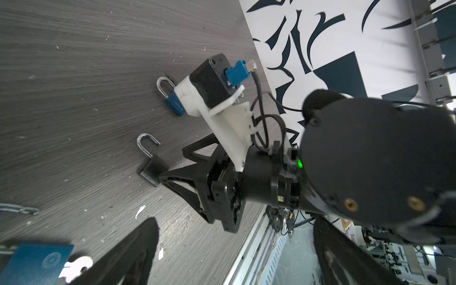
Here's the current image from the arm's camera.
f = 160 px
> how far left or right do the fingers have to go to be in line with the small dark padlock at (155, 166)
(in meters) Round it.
left by 0.10
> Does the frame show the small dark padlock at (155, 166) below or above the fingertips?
above
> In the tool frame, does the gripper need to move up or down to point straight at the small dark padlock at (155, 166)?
down
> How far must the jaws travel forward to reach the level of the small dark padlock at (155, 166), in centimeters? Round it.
12
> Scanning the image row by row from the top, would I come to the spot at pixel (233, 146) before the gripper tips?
yes
